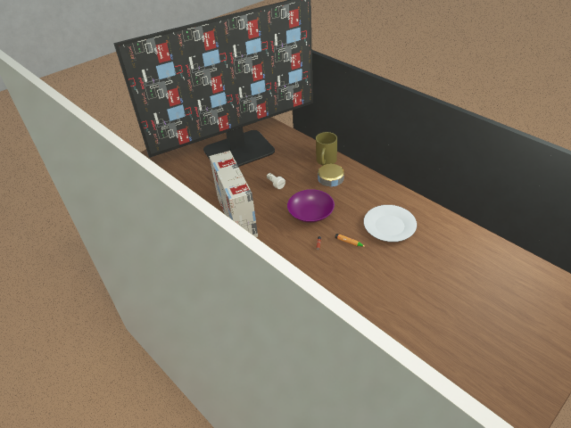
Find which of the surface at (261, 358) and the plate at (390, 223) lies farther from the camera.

the plate at (390, 223)

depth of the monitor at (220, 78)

approx. 1.53 m

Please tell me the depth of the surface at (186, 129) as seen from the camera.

approx. 1.58 m

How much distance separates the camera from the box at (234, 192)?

approx. 1.32 m

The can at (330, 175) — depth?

approx. 1.56 m

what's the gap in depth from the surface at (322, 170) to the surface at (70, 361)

approx. 0.50 m

